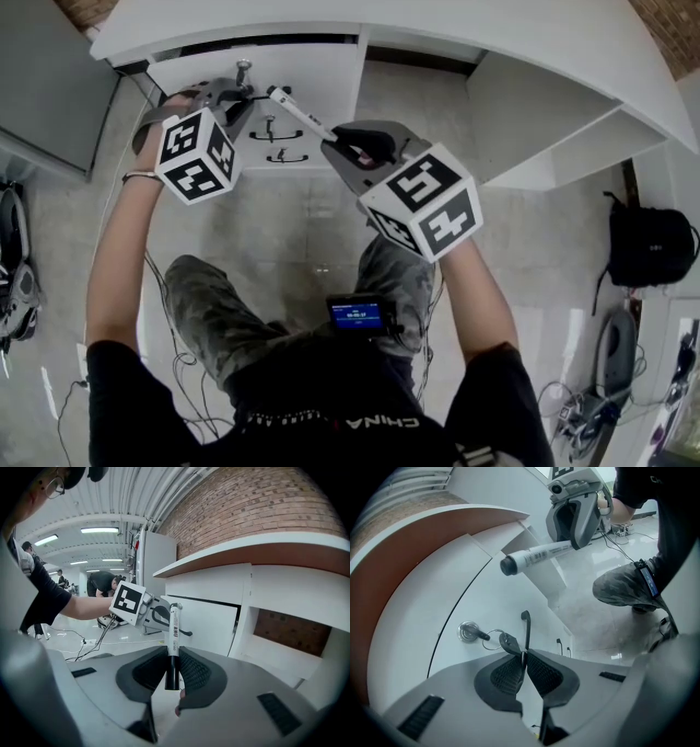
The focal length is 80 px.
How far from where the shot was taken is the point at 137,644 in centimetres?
95.6

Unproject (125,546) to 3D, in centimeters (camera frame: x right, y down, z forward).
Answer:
(-240.8, -300.9, 328.0)

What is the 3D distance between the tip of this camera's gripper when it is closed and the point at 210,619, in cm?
12.6

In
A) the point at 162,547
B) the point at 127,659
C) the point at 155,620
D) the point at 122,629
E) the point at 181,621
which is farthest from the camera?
the point at 122,629

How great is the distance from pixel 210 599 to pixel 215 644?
11.0 centimetres

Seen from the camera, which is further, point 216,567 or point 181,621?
point 181,621

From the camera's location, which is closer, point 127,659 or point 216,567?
point 127,659

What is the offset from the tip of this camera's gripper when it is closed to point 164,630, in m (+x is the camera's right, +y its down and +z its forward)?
(-0.023, 0.020, 0.132)

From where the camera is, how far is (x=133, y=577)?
187.0 centimetres

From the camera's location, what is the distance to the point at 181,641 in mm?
293

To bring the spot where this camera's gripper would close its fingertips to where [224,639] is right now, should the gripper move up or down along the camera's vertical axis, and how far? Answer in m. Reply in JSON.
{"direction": "down", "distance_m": 0.021}

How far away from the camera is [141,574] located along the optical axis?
1010 millimetres

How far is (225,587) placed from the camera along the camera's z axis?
15.3cm

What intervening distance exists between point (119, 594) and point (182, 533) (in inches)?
60.09

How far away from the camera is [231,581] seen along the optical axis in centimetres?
14.0

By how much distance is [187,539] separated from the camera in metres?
1.034

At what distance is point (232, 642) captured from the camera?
0.144 metres

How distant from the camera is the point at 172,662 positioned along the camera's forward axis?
0.317 ft

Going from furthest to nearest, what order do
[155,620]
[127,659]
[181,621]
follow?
[181,621]
[155,620]
[127,659]

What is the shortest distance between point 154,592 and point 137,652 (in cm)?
111.8

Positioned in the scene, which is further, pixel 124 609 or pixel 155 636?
pixel 155 636

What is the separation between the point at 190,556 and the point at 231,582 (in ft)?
0.313

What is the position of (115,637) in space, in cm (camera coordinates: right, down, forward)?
(-85.6, 46.9, 103.8)

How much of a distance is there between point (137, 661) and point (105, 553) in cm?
595.2

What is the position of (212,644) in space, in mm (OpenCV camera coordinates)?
(95, 96, 183)

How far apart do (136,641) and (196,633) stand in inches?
41.79

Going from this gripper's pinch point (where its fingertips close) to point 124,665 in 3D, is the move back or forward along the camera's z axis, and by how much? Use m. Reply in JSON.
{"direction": "back", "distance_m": 0.055}
